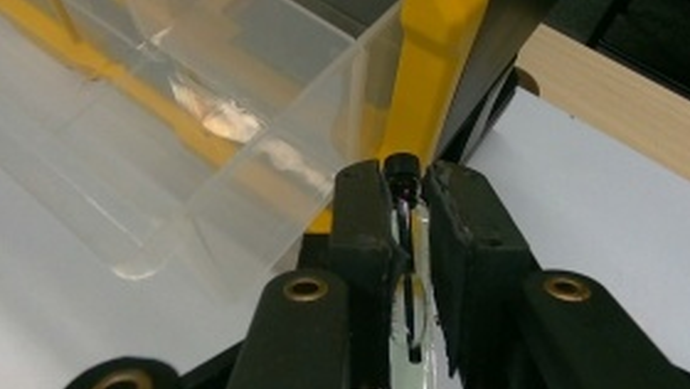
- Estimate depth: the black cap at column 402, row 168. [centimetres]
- 11.0 centimetres
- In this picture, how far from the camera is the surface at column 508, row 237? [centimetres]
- 7.6 centimetres
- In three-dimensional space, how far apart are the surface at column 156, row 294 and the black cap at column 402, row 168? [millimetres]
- 237 millimetres
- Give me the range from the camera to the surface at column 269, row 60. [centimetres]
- 18.3 centimetres
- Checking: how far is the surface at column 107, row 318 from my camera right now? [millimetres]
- 299 millimetres
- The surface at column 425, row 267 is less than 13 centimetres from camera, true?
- yes
